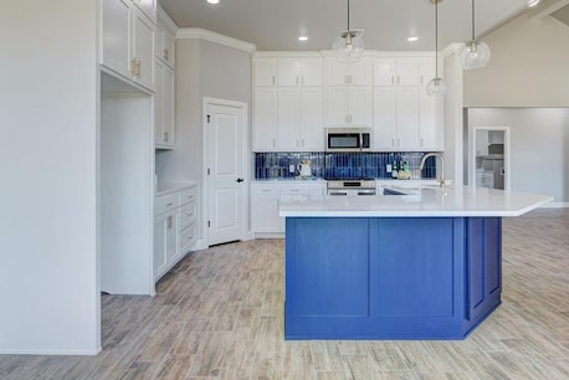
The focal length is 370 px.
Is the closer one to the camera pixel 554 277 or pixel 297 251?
pixel 297 251

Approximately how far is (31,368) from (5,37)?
1996 mm

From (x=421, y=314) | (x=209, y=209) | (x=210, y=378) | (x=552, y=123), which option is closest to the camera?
(x=210, y=378)

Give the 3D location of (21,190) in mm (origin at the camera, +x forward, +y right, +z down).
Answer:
(2312, -1629, -3)

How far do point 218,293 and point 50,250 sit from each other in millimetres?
1535

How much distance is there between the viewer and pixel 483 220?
8.94ft

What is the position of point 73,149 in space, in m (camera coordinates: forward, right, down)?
(2.29, -1.31, -0.26)

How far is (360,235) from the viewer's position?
2505mm

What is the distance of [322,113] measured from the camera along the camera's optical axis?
590cm

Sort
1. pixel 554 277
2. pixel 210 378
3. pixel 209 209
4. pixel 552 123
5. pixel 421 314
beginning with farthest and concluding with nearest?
pixel 552 123 → pixel 209 209 → pixel 554 277 → pixel 421 314 → pixel 210 378

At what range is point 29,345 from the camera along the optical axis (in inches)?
94.6

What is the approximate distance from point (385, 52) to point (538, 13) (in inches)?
159

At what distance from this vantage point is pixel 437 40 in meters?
5.28

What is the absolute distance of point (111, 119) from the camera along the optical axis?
323 centimetres

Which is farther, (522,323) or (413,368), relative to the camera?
(522,323)

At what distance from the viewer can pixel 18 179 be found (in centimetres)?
231

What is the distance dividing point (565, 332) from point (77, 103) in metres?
3.62

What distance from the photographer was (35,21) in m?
2.24

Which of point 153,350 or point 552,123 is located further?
point 552,123

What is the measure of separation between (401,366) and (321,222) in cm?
96

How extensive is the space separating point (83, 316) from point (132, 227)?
1048 millimetres

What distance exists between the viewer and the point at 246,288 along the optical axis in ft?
11.9

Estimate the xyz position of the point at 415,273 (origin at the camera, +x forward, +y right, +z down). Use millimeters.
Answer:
(2532, 886, 558)
